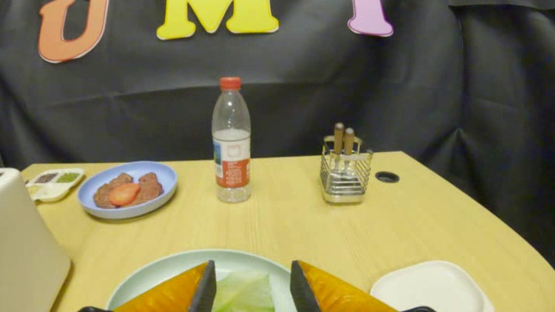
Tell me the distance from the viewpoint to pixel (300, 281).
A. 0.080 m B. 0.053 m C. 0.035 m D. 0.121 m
D. 0.121 m

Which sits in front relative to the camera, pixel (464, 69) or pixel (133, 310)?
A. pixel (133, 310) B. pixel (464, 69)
A. pixel (133, 310)

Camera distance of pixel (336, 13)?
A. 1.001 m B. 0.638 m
B. 0.638 m

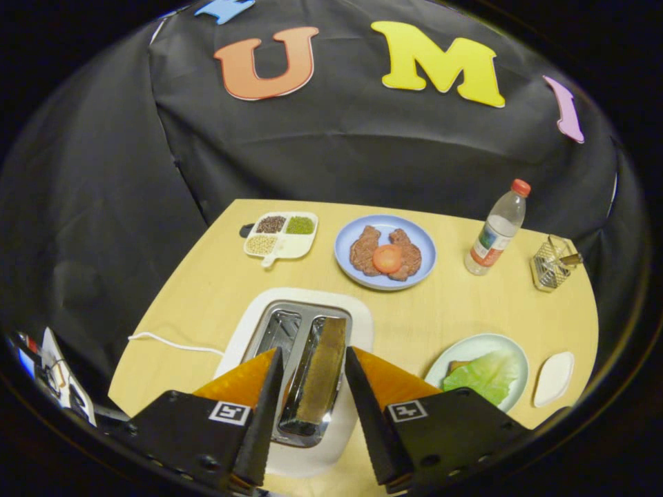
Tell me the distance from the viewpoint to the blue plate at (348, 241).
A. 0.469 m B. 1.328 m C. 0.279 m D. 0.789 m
A. 0.469 m

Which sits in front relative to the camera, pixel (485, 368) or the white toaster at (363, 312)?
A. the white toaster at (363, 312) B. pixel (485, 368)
A. the white toaster at (363, 312)

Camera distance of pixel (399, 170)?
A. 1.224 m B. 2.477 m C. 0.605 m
C. 0.605 m

